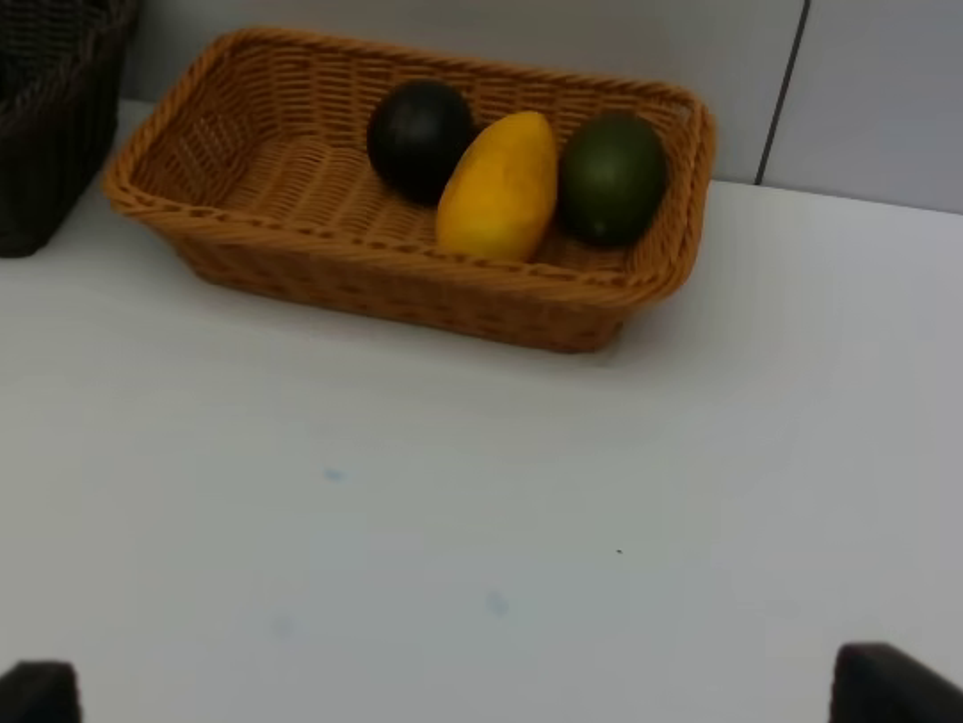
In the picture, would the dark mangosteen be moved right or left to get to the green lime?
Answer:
right
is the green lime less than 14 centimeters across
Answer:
yes
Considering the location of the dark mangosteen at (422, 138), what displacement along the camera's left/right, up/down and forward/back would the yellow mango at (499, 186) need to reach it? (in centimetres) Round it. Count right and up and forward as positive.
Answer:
[-4, 4, 5]
